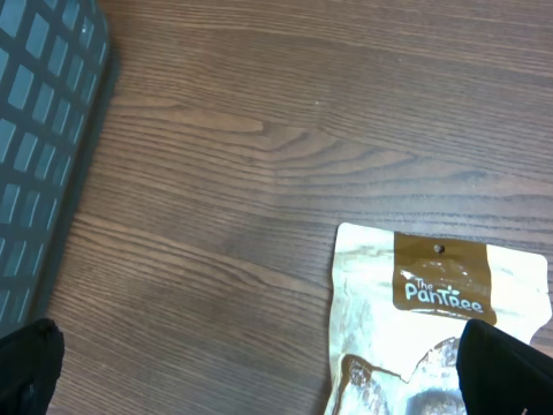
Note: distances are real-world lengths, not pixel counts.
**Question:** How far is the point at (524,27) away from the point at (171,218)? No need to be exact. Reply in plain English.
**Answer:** The actual distance between the point at (524,27) and the point at (171,218) is close to 347 mm.

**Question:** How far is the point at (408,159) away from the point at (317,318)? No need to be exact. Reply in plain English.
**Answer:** The actual distance between the point at (408,159) and the point at (317,318) is close to 151 mm.

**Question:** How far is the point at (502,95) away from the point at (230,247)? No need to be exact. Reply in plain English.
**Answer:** The actual distance between the point at (502,95) and the point at (230,247) is close to 261 mm.

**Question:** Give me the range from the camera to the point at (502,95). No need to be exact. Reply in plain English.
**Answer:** Looking through the camera, the point at (502,95) is about 321 mm away.

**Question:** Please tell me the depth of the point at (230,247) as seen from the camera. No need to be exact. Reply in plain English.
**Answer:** In camera coordinates, the point at (230,247) has a depth of 318 mm.

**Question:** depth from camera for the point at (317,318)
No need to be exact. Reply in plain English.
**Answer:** Measured from the camera, the point at (317,318) is 300 mm away.

